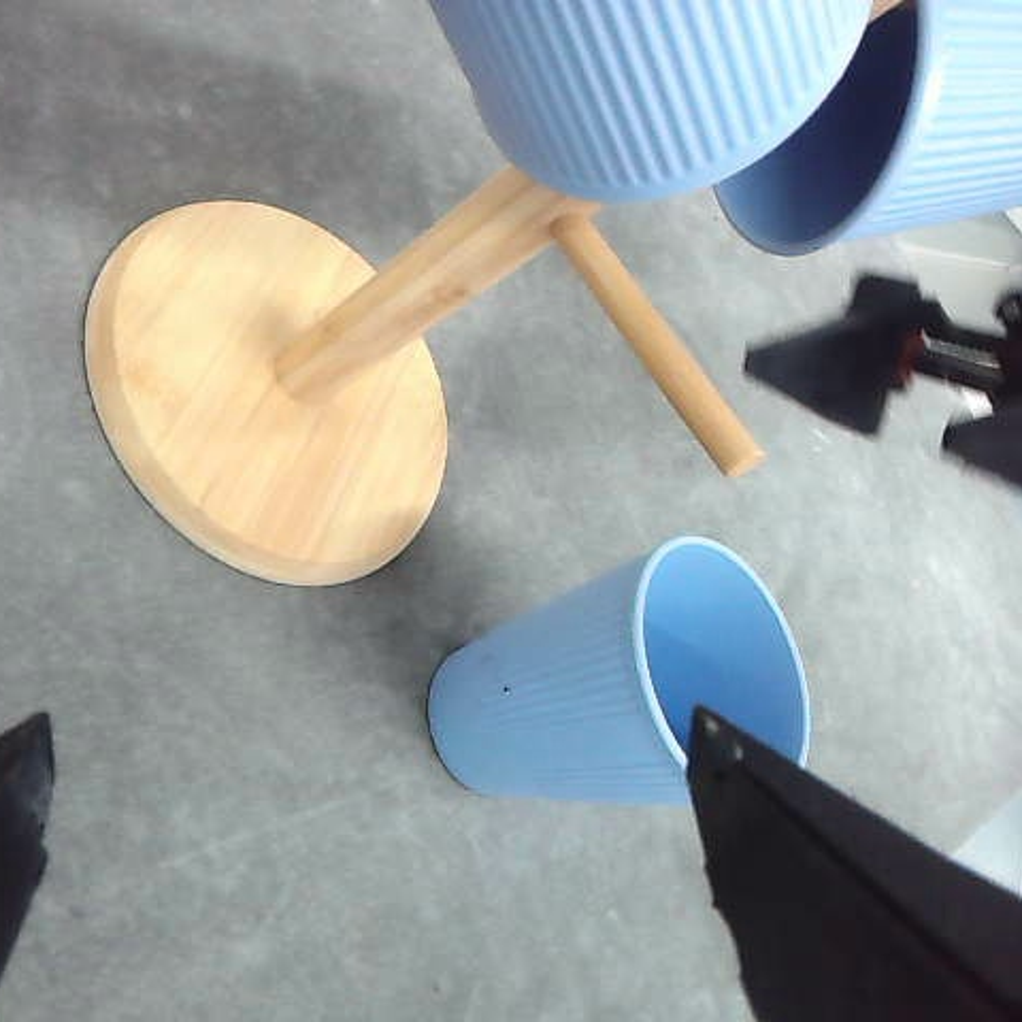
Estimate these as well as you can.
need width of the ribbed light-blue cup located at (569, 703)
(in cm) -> 6.6cm
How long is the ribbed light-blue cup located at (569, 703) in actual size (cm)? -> 12.7cm
